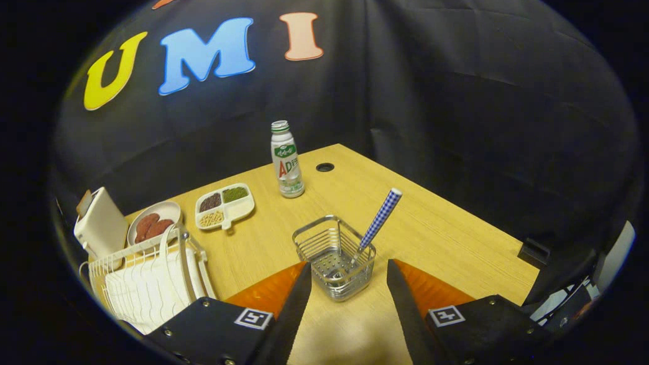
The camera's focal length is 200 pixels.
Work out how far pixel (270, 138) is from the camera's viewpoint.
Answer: ~740 millimeters.
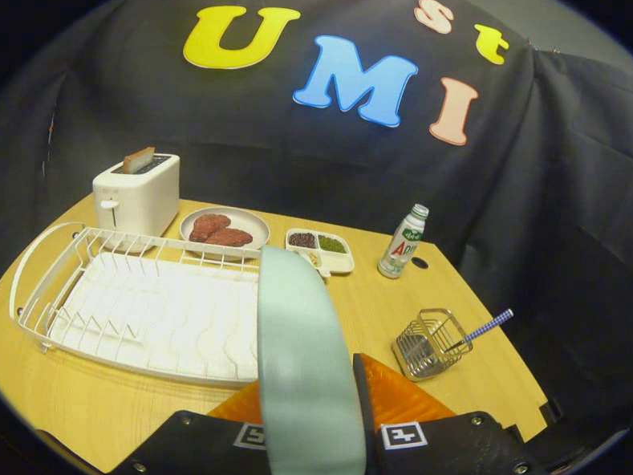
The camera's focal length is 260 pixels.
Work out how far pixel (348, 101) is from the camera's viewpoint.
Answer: ~684 millimeters.
